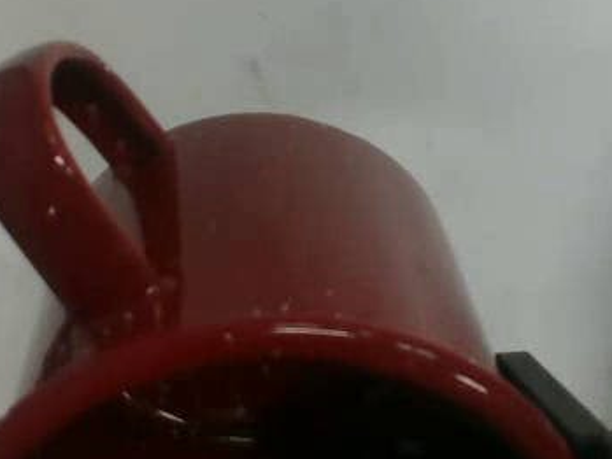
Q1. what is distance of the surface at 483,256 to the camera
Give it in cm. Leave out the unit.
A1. 31.2

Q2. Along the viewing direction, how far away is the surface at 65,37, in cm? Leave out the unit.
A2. 32.3

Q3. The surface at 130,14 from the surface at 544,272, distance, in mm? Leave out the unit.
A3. 145

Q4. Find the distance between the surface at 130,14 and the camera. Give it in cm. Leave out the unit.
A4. 31.9

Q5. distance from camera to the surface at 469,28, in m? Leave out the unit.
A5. 0.304

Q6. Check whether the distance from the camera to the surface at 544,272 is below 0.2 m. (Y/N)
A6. N

